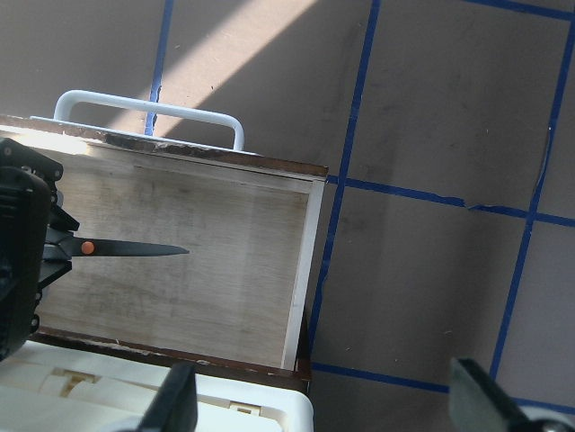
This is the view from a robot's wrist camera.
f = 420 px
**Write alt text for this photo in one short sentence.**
An open wooden drawer beside a grey surface marked with a grid, with black robotic parts at the left.

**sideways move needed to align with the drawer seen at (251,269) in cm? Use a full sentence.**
The side-to-side move that centers the gripper on the drawer seen at (251,269) is 5.0cm left.

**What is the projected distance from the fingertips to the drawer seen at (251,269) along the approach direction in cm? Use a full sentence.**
The axial distance from the jaws to the drawer seen at (251,269) is 23.5cm.

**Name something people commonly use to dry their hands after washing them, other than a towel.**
An air dryer

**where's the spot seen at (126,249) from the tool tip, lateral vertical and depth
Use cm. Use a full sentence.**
Measured from the fingertips in the gripper frame, the spot seen at (126,249) lies 15.4cm left, 0.9cm up and 19.9cm forward.

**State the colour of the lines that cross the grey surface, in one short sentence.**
The lines are blue.

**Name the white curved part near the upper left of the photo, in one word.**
Handle

